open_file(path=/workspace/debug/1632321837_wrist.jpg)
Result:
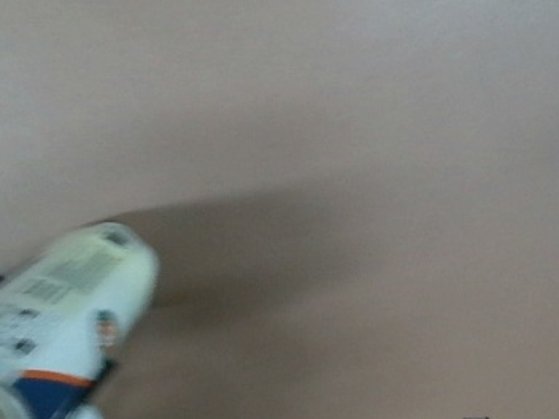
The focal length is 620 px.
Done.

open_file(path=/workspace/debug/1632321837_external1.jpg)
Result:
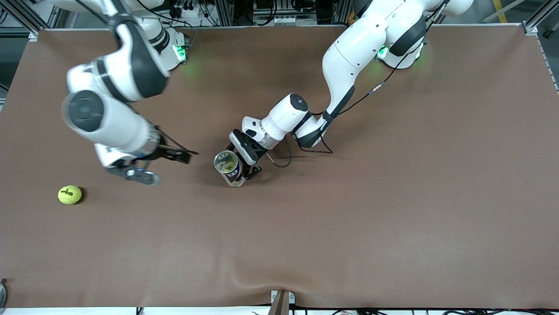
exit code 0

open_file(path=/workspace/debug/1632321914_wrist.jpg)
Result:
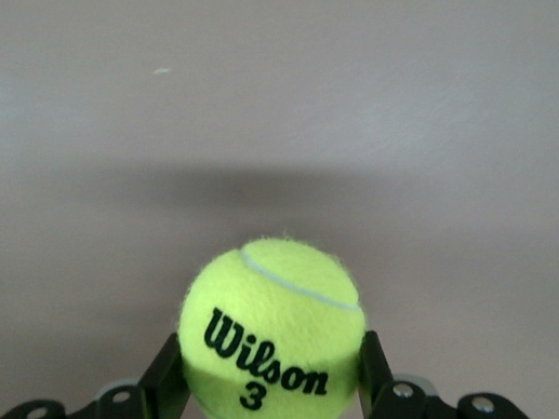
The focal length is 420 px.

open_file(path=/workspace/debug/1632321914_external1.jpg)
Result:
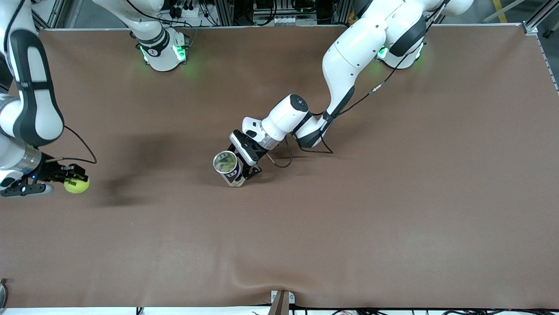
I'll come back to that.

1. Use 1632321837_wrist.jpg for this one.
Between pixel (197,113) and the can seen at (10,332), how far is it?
Approximately 19.6 centimetres
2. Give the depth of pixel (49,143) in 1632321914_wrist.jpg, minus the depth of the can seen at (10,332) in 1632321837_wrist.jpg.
5.3 centimetres
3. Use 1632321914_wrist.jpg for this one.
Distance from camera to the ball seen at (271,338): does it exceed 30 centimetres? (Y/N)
N
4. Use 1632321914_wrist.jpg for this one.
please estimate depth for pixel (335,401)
Approximately 12.7 centimetres
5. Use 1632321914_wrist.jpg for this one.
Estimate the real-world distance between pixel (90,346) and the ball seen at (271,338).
Approximately 28.0 centimetres
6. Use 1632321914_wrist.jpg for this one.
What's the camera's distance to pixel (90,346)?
Approximately 34.6 centimetres
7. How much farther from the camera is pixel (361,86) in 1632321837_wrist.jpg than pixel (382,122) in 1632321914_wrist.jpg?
11.4 centimetres
